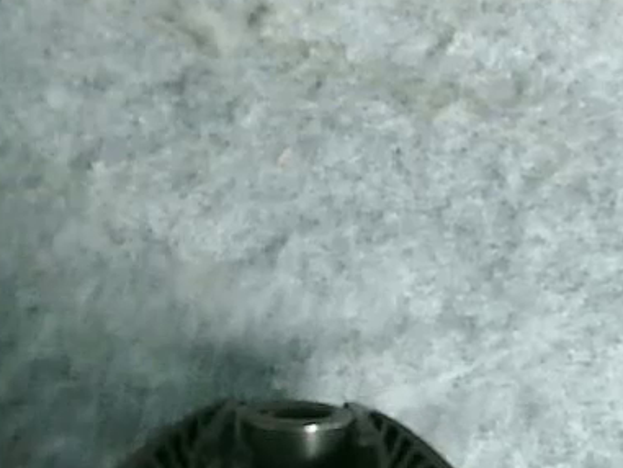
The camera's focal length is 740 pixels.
Prompt: Is distance camera to the point at (282, 89) smaller than 4 inches?
Response: no

Prompt: Is distance camera to the point at (203, 231) smaller than 4.1 inches?
Response: no

Prompt: Is distance camera to the point at (126, 136) smaller than 10 inches?
Response: yes

Prompt: Is distance camera to the point at (476, 282) smaller than 10 inches?
Response: yes

Prompt: Is distance camera to the point at (458, 295) smaller than 2 inches?
Response: no

Prompt: Is distance camera to the point at (468, 185) smaller than 2 inches?
Response: no

